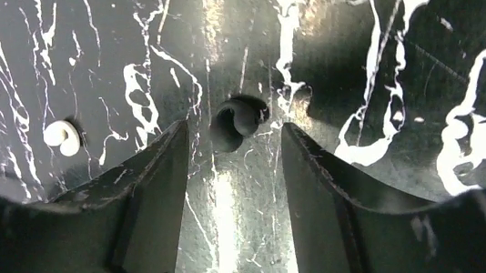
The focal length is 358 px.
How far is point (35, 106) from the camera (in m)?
0.287
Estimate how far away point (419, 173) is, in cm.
14.0
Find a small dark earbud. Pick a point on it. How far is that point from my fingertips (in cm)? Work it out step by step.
Where the fingertips would meet: pixel (232, 130), depth ≈ 14.9 cm
Small dark earbud: pixel (237, 121), depth ≈ 16.7 cm
Ahead = object depth − fingertip depth = 16.7 − 14.9 = 1.8 cm
Right of the fingertips ≈ 0.2 cm
Down from the fingertips ≈ -0.2 cm
Total distance = √(ahead² + right² + down²) = √(1.8² + 0.2² + (-0.2)²) = 1.8 cm
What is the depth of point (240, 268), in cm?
21.8
